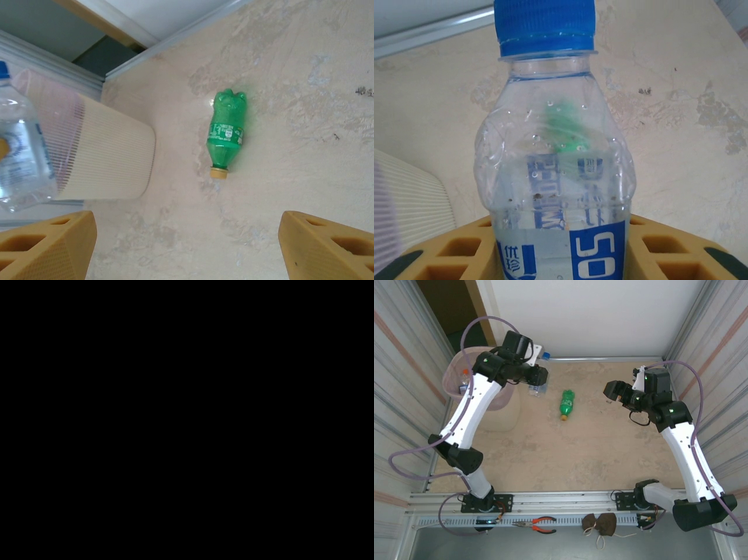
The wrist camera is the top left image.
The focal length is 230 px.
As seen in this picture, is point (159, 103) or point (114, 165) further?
point (159, 103)

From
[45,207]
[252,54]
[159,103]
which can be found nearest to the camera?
[252,54]

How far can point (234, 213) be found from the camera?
1.331ft

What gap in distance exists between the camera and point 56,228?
0.075 m

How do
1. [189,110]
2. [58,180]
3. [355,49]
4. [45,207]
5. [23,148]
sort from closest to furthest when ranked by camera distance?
[23,148] → [355,49] → [58,180] → [189,110] → [45,207]

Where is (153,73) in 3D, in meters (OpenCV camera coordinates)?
(-0.096, -0.195, 0.685)

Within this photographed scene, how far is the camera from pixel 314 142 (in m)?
0.348

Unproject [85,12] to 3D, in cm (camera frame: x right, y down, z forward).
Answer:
(-30.2, -38.1, 68.8)

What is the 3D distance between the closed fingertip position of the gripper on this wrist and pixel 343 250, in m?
0.053

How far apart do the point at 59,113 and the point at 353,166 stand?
1.573ft

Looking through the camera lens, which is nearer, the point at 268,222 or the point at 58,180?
the point at 268,222

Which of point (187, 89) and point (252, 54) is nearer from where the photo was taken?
point (252, 54)

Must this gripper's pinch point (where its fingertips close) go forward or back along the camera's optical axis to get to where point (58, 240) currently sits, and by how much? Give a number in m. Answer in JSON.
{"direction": "back", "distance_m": 0.024}

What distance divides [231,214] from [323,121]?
0.710ft

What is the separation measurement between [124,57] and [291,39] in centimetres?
70.2

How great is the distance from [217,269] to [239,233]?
0.076m

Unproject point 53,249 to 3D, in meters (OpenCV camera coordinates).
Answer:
(-0.039, 0.033, 0.067)

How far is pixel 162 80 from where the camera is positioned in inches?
25.35

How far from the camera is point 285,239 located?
0.291 ft

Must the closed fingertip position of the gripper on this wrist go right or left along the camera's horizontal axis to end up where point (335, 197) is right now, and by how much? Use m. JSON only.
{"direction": "right", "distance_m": 0.205}

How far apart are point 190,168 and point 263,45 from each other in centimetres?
28.9

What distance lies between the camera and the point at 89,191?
466 millimetres

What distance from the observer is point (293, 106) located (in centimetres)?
38.3

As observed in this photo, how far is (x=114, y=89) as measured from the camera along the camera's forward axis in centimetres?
83.0

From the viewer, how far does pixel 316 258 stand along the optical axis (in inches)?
2.71

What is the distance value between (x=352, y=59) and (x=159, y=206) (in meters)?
0.457

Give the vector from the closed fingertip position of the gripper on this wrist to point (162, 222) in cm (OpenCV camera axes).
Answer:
(-5.2, 15.4, 42.0)
